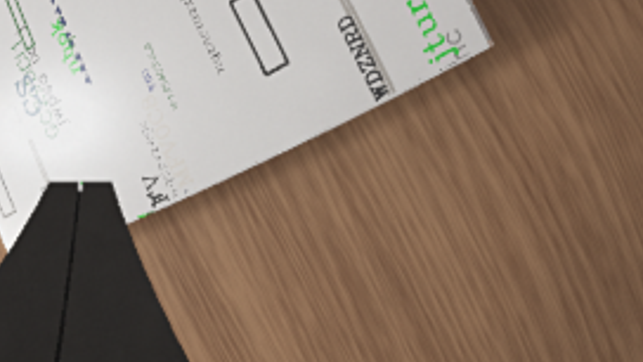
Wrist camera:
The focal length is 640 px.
1. How far does the camera sit from point 280,313?
24.2 cm
2. Judge whether point 164,10 lies more than 40 cm away from the camera.
nope
3. Looking at this photo, would you say point 308,256 is nearer to the camera than point 641,282?
nope
4. Kindly provide the distance between point 412,29 and point 308,256.
9.3 cm
5. Tell me the distance from the viewpoint to point 433,181.
21.2 cm
